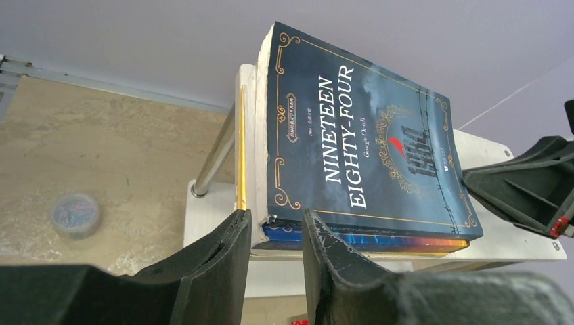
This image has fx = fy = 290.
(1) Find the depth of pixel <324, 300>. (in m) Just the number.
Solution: 0.071
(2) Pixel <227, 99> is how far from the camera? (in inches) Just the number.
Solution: 27.6
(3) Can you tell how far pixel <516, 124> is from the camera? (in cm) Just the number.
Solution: 81.3
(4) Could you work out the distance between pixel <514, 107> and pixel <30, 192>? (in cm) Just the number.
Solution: 113.1
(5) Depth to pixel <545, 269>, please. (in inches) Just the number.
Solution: 28.2
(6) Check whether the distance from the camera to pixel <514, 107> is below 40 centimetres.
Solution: no
